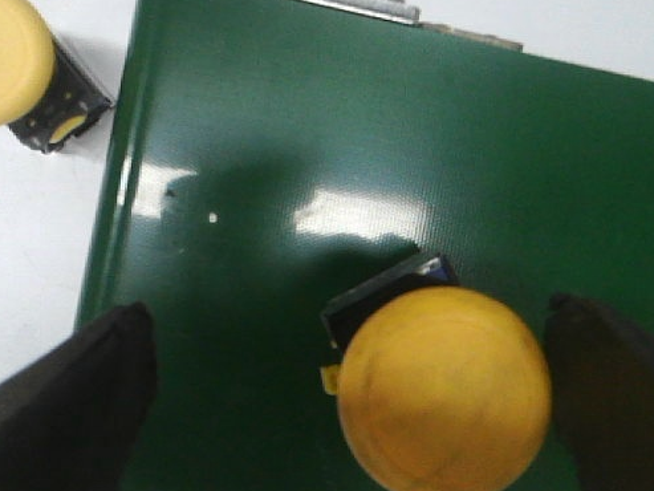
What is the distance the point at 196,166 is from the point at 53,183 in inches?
3.52

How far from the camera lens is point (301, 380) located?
0.618 ft

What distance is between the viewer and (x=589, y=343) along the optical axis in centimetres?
10.3

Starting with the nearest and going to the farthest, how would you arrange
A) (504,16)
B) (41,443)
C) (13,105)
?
(41,443) → (13,105) → (504,16)

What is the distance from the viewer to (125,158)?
0.181m

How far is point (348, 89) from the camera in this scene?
183 mm

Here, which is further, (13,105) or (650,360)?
(13,105)

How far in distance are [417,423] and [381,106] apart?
3.80 inches

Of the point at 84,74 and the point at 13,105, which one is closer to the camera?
the point at 13,105

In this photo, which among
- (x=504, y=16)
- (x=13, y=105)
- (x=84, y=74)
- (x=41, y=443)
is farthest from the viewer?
(x=504, y=16)

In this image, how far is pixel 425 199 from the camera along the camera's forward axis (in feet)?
0.617

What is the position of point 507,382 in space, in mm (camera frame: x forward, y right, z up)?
(119, 33, -25)

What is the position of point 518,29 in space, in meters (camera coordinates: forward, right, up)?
(0.253, 0.076, 0.086)

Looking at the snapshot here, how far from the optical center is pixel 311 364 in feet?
0.619

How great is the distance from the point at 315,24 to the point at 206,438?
0.392 ft

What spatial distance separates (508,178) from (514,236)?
0.017 meters

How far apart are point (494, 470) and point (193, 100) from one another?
0.121 m

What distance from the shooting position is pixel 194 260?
0.184 metres

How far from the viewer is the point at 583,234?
193 millimetres

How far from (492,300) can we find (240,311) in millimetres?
83

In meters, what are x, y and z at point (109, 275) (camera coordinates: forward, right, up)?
(0.183, -0.060, -0.008)

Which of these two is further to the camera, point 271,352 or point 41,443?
point 271,352

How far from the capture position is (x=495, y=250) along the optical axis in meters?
0.191
